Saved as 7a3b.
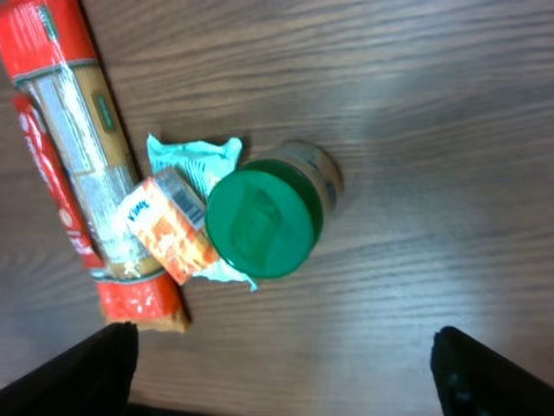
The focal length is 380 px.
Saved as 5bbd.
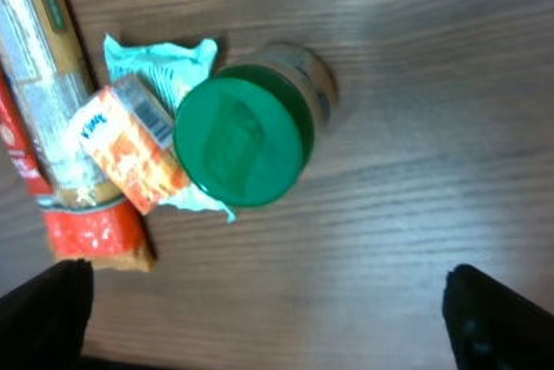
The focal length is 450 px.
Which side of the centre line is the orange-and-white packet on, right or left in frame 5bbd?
left
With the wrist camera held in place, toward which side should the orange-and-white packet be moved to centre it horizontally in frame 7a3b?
right
